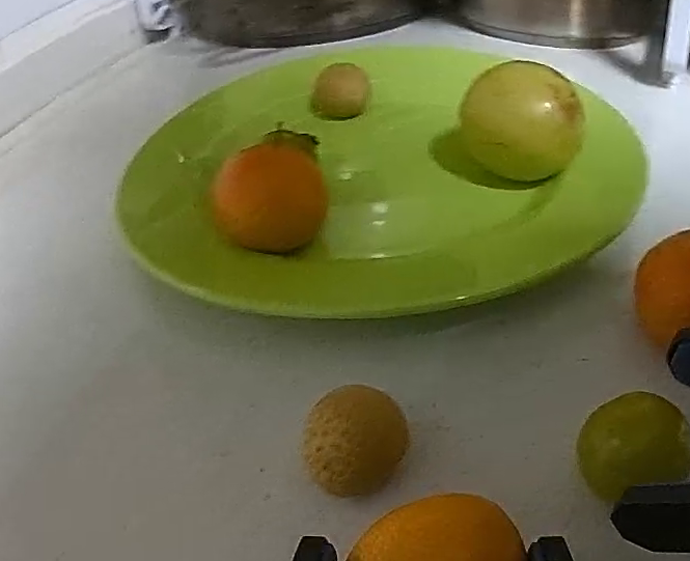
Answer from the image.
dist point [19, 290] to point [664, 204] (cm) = 27.5
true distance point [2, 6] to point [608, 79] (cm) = 40.8
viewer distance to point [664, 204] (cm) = 24.5
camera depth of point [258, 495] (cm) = 16.1
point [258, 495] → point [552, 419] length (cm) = 8.3
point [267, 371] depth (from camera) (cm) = 19.6
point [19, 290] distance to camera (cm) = 25.0
